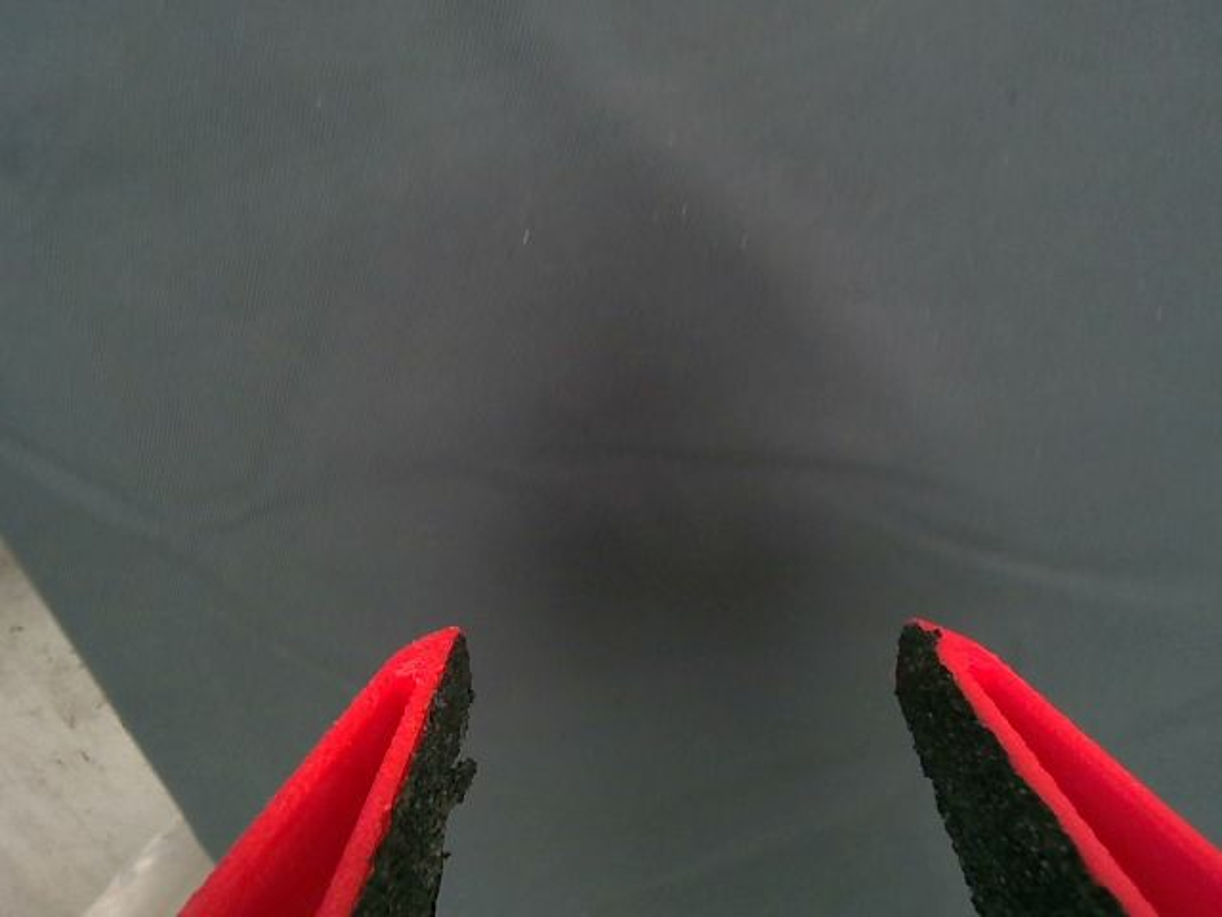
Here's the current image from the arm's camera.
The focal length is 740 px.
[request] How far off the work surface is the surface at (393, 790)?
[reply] ~140 mm
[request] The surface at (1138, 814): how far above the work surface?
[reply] ~138 mm
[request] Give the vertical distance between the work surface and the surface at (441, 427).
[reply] ~0 mm
